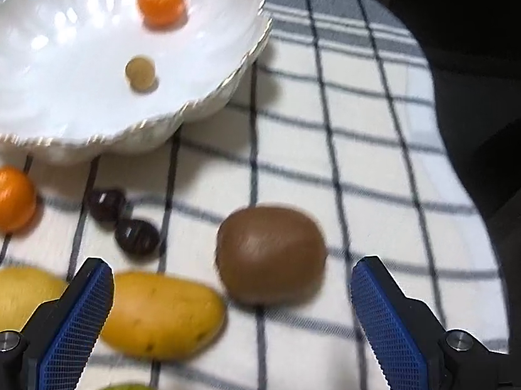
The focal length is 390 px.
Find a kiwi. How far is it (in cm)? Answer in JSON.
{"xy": [271, 254], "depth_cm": 19.5}
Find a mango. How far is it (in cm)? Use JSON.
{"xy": [163, 313], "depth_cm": 18.5}
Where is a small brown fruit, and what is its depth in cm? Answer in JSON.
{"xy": [141, 73], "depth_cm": 30.5}
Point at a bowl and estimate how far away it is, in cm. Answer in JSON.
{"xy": [25, 78], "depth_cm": 32.6}
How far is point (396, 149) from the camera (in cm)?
29.2
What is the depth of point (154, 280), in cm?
19.8
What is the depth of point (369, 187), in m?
0.271
